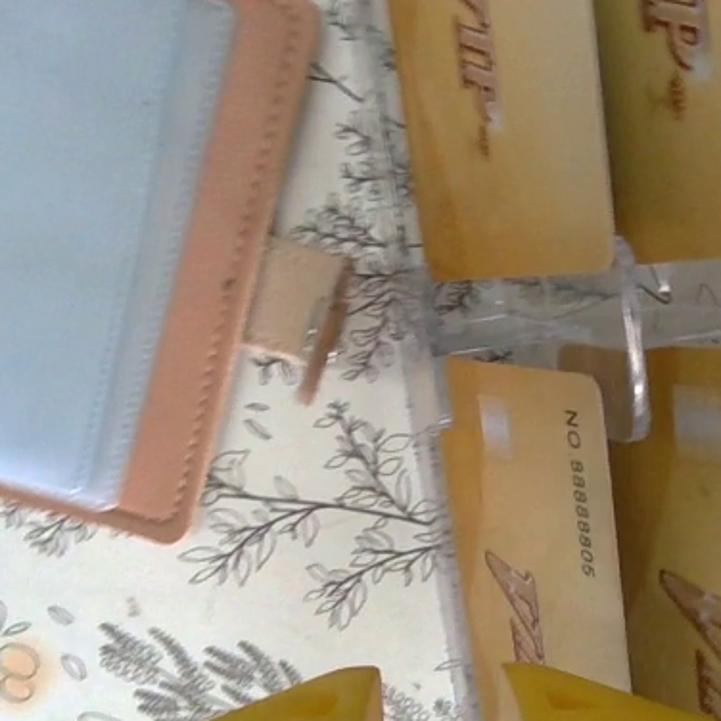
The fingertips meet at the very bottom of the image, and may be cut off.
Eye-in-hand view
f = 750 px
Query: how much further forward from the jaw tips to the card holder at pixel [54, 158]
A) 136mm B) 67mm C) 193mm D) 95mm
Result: B)
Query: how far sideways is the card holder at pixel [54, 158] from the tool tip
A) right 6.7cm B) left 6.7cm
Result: B)
